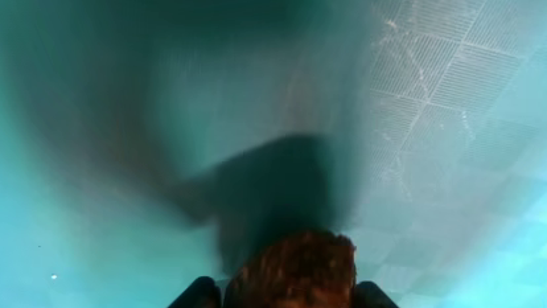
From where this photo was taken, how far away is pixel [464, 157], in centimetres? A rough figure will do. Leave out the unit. 9
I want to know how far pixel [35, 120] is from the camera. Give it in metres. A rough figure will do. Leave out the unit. 0.08
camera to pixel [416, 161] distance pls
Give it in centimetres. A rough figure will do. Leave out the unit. 9
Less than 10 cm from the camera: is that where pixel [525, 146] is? yep
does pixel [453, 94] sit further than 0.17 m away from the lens nope
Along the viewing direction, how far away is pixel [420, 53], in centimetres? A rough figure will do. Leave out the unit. 7
